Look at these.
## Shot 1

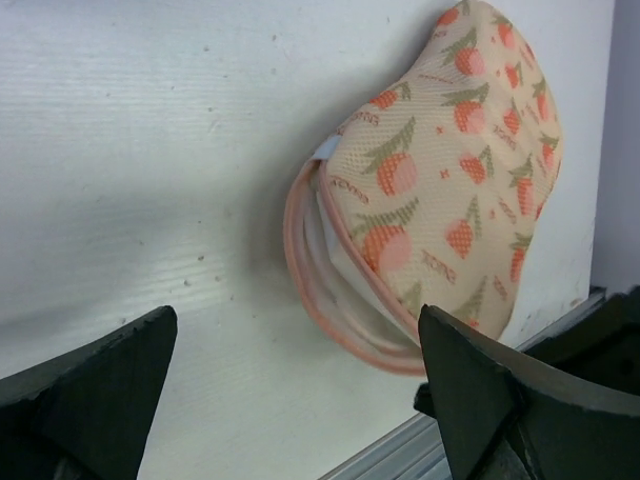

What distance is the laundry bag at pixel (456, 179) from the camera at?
Roughly 9.7 in.
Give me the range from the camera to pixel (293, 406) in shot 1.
Roughly 11.1 in.
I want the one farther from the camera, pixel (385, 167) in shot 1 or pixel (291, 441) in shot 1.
Pixel (291, 441) in shot 1.
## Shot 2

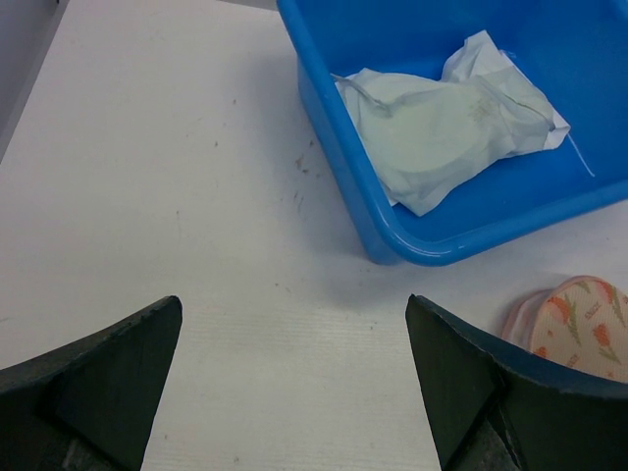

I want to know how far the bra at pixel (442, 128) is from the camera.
Roughly 16.0 in.
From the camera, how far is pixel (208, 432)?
Roughly 12.7 in.
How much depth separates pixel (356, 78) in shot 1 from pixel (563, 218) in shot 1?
Roughly 9.9 in.
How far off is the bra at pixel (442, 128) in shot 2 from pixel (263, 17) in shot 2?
Roughly 11.3 in.
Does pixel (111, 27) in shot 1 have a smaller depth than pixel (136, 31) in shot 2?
Yep.
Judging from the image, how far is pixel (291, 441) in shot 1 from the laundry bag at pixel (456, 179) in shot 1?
Roughly 8.1 in.
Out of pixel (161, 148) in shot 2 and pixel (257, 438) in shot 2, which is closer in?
Pixel (257, 438) in shot 2.
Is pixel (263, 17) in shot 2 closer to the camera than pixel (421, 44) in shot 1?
Nope.
